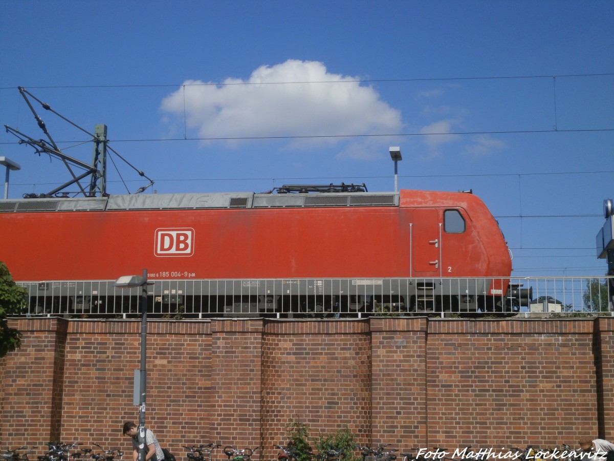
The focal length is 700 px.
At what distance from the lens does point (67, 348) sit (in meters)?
16.3

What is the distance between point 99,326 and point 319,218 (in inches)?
288

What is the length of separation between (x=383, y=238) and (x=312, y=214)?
7.30ft

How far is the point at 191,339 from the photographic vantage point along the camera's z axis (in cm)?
1596

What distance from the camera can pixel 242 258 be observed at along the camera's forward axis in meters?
20.9

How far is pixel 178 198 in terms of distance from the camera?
21469 millimetres

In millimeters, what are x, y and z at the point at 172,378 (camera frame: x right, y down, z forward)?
(-3066, 3382, 15898)

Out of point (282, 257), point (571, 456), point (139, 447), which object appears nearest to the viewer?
point (139, 447)

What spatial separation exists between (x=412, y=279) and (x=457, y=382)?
13.7 ft

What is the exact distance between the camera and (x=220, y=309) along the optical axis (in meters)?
19.4

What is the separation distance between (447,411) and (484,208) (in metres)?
6.99

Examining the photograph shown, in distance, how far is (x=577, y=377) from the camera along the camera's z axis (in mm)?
14680

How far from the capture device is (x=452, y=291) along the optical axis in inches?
706

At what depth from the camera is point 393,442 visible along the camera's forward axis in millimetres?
14414

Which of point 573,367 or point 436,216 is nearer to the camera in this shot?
point 573,367

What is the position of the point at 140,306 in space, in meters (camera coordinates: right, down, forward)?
(-4.81, 2.19, 20.19)

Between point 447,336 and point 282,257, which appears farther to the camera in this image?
point 282,257

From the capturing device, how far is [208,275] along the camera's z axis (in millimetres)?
20844

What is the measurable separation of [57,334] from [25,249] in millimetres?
7095

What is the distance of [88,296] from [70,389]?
446cm

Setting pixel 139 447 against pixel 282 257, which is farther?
pixel 282 257

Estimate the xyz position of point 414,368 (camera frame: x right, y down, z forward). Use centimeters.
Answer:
(228, 291, 1477)

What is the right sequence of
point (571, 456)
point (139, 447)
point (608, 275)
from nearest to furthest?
point (139, 447) → point (571, 456) → point (608, 275)
